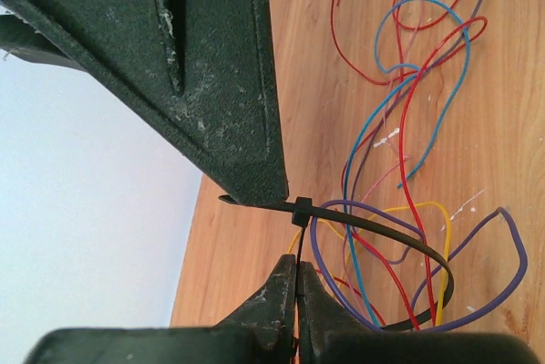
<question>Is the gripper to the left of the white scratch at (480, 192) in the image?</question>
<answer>Yes</answer>
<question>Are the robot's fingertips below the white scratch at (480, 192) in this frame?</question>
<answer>Yes</answer>
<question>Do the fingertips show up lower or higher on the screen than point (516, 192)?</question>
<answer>Lower</answer>
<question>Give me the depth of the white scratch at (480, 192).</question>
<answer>19.8cm</answer>
